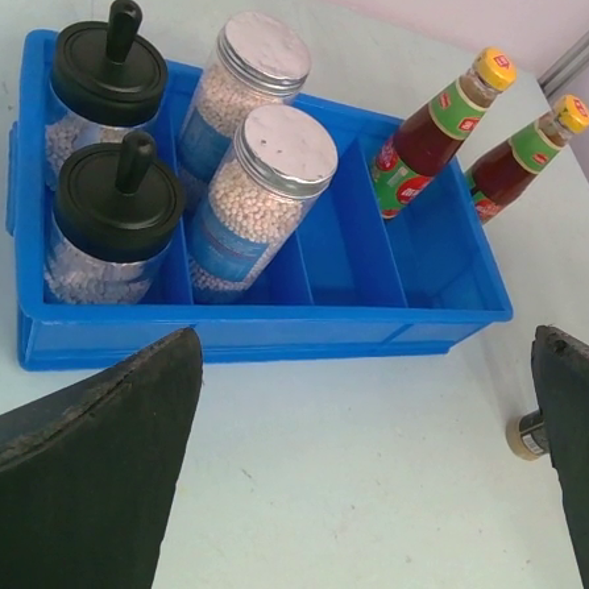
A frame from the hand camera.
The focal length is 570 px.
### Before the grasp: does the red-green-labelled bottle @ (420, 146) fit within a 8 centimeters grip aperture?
yes

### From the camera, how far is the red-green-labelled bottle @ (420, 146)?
46.1 centimeters

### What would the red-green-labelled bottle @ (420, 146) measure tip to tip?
15.7 centimeters

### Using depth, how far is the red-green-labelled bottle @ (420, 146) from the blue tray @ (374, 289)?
12.2 centimeters

